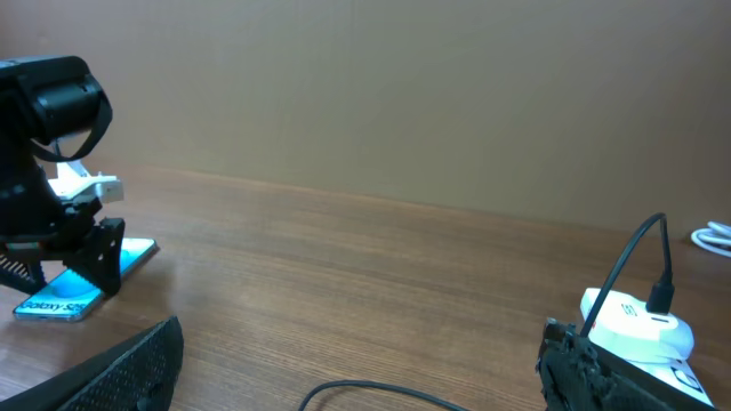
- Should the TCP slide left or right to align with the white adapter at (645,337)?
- right
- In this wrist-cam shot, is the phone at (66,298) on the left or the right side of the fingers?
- left
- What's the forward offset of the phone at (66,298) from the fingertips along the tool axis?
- 0.224 metres
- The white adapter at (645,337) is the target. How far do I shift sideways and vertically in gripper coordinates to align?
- right by 0.221 metres, down by 0.142 metres
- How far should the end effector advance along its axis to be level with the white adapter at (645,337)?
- 0.148 metres
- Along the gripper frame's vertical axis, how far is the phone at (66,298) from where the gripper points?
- down by 0.169 metres
